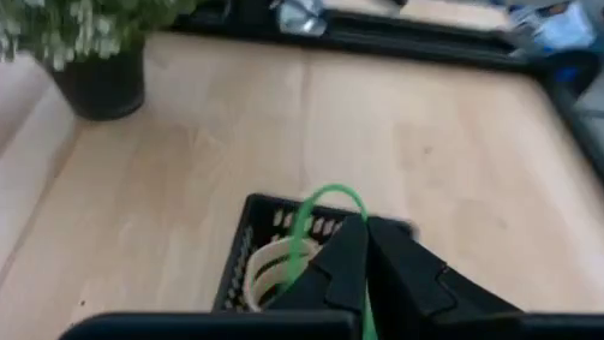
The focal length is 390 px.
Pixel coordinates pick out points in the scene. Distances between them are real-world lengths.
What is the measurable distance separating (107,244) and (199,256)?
6.4 cm

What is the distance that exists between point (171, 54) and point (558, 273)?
0.426 m

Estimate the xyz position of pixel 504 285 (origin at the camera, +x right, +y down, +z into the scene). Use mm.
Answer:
(157, 89, 292)

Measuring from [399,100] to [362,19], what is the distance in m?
0.131

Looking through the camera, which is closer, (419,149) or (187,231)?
(187,231)

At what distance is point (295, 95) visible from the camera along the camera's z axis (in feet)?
1.334

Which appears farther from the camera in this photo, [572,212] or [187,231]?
[572,212]

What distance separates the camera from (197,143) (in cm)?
35.0

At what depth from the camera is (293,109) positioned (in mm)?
392

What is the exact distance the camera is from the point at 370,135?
0.382m

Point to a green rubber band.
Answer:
(321,204)

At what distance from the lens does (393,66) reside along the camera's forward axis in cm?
46.2

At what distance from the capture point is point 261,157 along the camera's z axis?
0.346 meters

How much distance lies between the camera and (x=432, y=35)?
0.490 metres

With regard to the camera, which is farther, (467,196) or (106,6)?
(467,196)

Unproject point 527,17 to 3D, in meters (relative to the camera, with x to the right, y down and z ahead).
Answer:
(1.224, -0.827, 2.021)

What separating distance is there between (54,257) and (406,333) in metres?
0.274

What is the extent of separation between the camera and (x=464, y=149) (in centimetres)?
38.3
